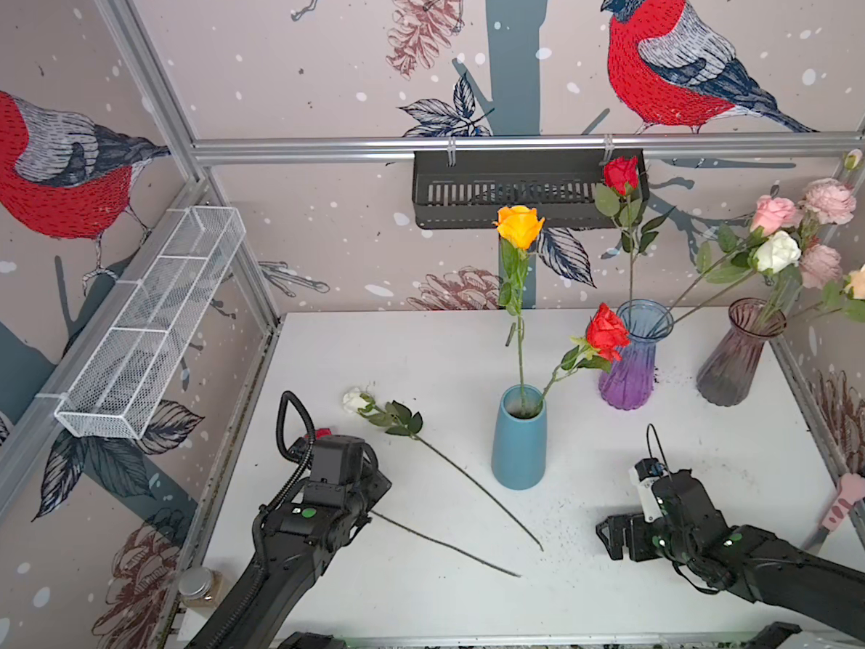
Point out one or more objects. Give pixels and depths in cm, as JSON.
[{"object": "teal ceramic vase", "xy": [518, 463], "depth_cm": 94.4}, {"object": "cream peach rose stem", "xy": [864, 293], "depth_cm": 69.1}, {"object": "dark red rose flower", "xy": [618, 196], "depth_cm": 86.9}, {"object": "orange rose flower", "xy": [516, 226], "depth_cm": 73.3}, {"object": "pink carnation flower stem", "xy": [820, 265], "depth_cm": 86.3}, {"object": "pink rose flower", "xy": [771, 215], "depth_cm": 77.5}]
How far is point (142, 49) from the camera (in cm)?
82.2
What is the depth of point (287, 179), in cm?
103.5
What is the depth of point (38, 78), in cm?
68.2
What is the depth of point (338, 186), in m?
1.04
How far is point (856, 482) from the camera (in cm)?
92.5
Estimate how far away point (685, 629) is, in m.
0.80
